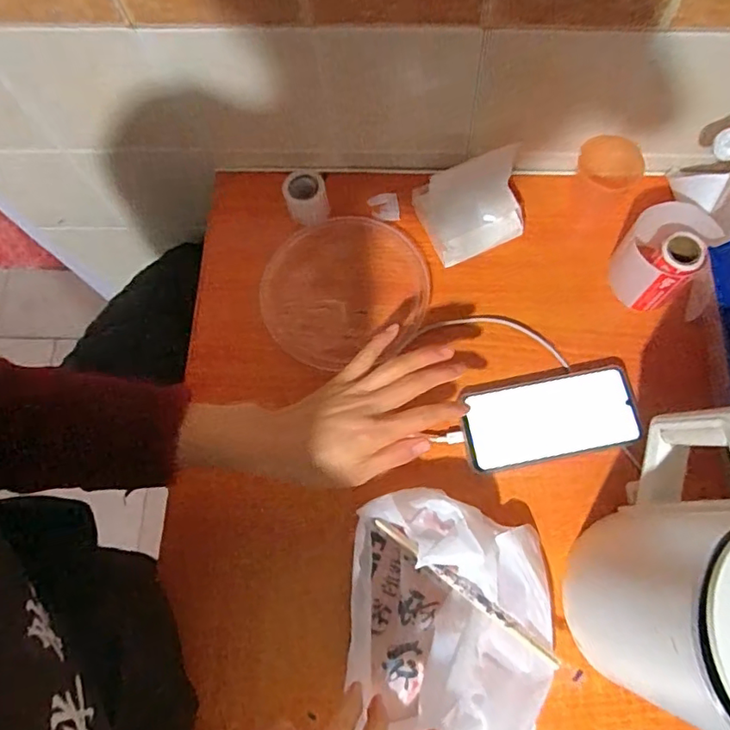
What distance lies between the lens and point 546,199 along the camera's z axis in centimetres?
60.0

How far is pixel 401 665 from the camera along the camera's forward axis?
0.46m

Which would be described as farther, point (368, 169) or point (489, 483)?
point (368, 169)

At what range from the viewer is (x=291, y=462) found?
41.7 cm

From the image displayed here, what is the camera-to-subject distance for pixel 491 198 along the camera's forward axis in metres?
0.56

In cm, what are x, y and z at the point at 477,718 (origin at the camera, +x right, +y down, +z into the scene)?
(9.1, 28.4, 42.9)

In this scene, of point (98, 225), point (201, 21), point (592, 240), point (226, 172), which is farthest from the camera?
point (98, 225)

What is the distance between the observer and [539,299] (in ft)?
1.89

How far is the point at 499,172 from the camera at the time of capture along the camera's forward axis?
1.781 feet

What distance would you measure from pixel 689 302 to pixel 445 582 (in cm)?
37.9

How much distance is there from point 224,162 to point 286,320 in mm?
204

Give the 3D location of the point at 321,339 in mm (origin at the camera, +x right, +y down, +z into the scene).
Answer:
(-44, -27, 578)

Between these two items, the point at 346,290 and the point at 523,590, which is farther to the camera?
the point at 346,290

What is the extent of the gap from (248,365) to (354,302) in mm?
129

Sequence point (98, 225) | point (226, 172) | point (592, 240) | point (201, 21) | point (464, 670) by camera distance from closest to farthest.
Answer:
point (464, 670)
point (201, 21)
point (592, 240)
point (226, 172)
point (98, 225)

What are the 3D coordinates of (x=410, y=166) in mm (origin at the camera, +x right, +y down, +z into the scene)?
(54, -227, 621)

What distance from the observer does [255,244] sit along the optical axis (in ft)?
2.02

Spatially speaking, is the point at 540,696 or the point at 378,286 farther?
the point at 378,286

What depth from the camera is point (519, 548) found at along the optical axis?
0.45m

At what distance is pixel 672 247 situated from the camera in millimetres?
498

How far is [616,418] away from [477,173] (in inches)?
11.00

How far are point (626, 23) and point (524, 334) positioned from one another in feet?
0.94

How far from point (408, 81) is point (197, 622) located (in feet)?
1.76
